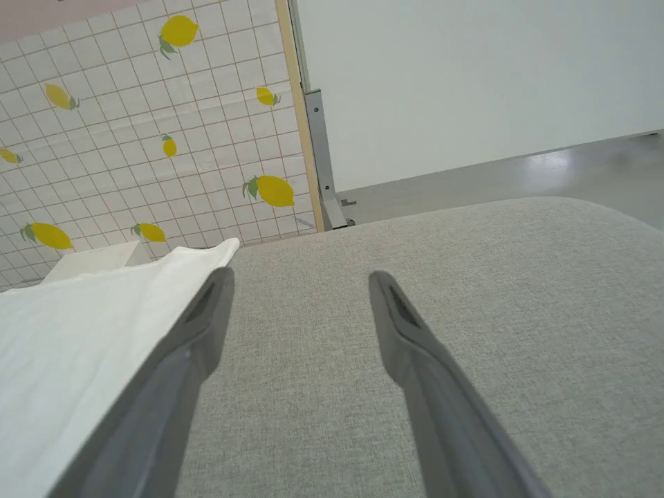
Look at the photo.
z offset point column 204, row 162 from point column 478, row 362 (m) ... 0.545
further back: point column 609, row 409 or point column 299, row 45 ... point column 299, row 45
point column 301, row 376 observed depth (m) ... 0.195
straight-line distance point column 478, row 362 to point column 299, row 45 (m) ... 0.794
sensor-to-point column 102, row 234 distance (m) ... 0.808
